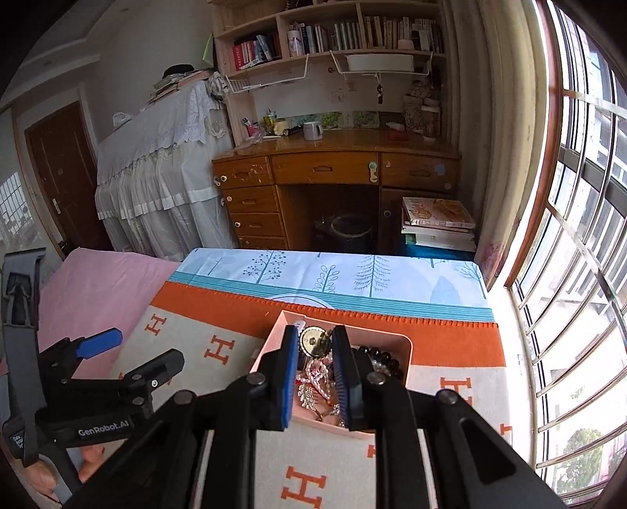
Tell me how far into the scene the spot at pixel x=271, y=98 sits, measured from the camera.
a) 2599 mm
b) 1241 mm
b
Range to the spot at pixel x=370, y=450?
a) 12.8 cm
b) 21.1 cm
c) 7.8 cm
b
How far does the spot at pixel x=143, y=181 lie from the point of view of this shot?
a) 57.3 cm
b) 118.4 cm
b
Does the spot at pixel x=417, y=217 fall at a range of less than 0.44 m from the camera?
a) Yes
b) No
b
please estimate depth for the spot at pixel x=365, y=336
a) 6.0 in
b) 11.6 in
b
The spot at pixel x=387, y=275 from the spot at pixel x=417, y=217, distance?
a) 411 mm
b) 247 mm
a
